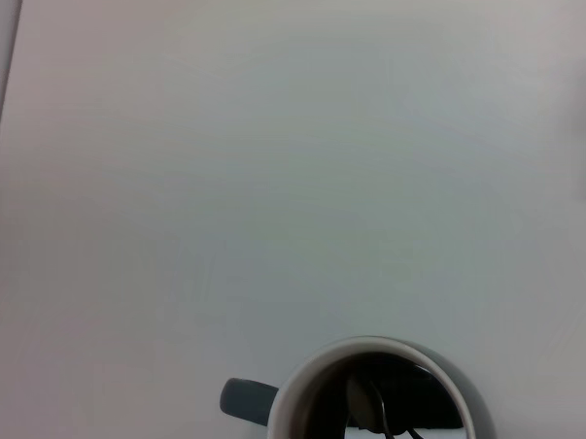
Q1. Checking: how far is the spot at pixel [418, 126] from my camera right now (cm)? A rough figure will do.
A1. Depth: 36 cm.

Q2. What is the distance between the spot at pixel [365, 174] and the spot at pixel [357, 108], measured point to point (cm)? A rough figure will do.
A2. My estimate is 5 cm.

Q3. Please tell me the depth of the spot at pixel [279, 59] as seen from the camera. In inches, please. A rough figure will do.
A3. It's 16 in away.

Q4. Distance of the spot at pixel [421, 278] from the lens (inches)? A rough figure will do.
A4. Depth: 13 in.

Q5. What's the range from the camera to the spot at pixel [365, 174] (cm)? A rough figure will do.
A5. The depth is 36 cm.

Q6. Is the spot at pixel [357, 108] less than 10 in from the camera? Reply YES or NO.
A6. NO

